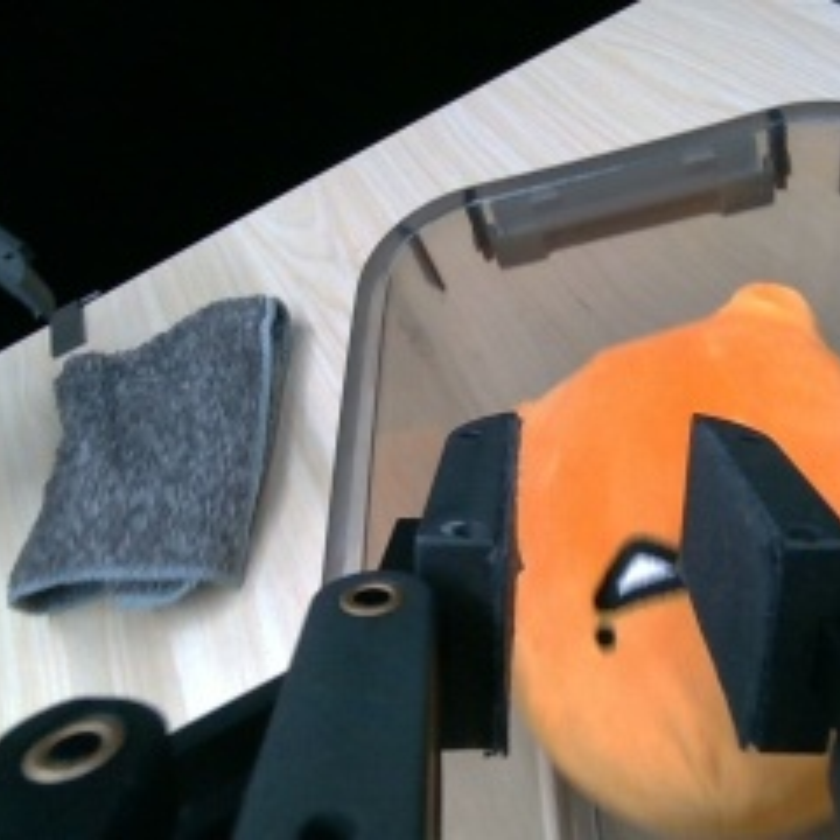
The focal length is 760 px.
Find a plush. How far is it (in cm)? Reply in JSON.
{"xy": [617, 698], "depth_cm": 16.8}
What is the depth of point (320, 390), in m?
0.390
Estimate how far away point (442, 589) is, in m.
0.073
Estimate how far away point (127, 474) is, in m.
0.327
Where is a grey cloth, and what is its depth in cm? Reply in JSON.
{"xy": [138, 533], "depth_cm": 31.2}
